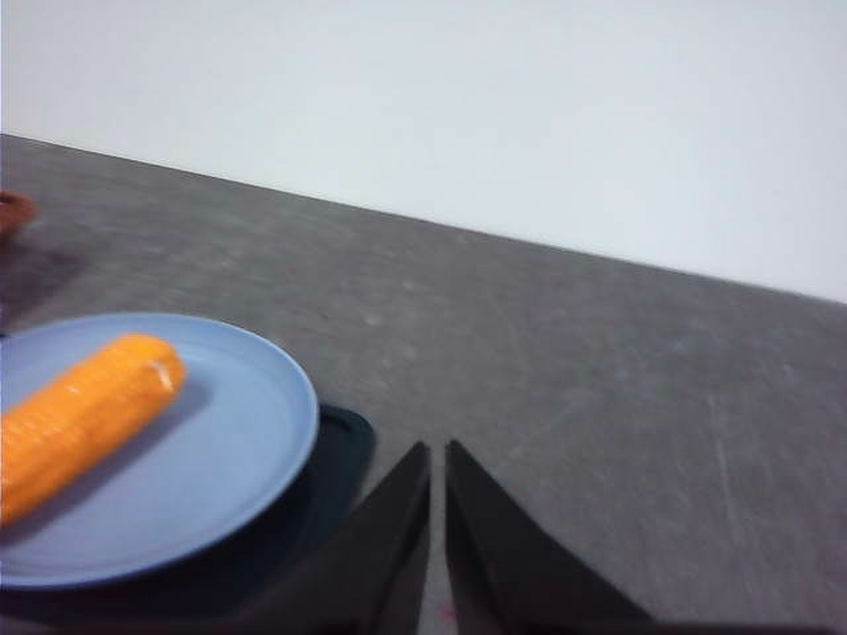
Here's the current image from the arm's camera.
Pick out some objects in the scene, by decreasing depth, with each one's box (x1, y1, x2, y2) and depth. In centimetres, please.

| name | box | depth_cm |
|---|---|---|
| brown object | [0, 190, 37, 245] | 43.1 |
| blue plate | [0, 314, 318, 589] | 34.6 |
| black tray | [0, 405, 375, 623] | 26.1 |

